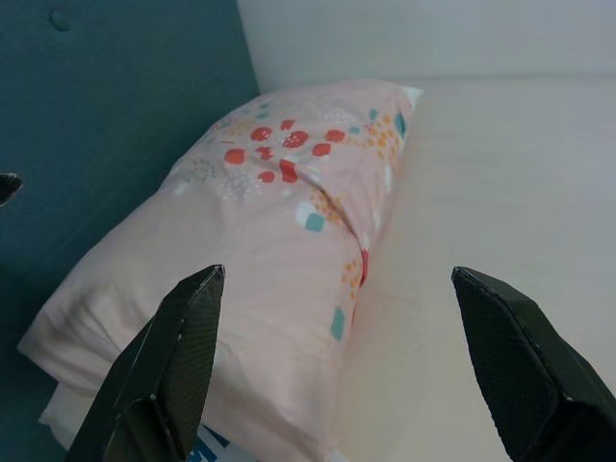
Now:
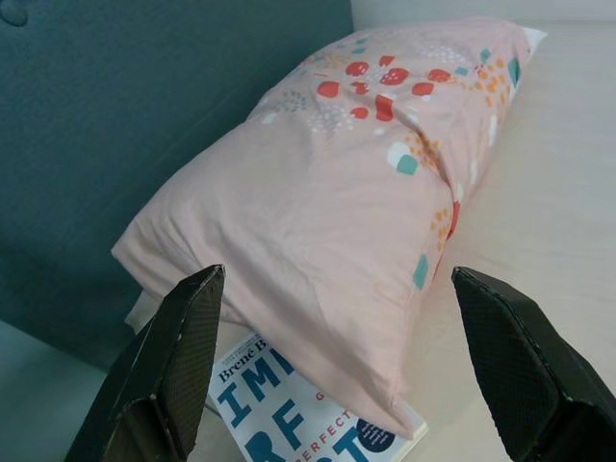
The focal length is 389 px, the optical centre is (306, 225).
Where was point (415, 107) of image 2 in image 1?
[316, 167]
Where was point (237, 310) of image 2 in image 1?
hidden
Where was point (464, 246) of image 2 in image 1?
[377, 291]
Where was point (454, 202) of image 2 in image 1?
[362, 251]
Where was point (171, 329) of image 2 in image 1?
on the gripper
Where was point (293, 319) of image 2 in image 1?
[220, 390]
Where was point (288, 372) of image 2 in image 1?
[224, 445]
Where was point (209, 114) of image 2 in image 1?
[119, 186]
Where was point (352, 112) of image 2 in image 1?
[260, 176]
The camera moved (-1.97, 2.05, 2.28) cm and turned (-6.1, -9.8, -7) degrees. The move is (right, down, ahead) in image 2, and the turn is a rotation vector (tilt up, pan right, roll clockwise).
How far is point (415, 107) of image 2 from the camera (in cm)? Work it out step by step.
Same point in image 1: (316, 167)
Lens distortion: small
With the camera's turn undone = (316, 167) rotated by (6.1, 9.8, 7) degrees = (394, 128)
Parallax in x = 394 − 415 = -21 px
Pixels from centre = 394 − 306 = 88 px
Depth = (focal length × move right − pixels from centre × move ahead) / parallax = (389 × (-1.97) − 88 × 2.28) / (-21) = (-766.33 − 200.64) / (-21) = -966.97 / (-21) = 46.0 cm
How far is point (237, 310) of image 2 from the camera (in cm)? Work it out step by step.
Same point in image 1: hidden, so can't triangulate
Depth ≈ 40.1 cm
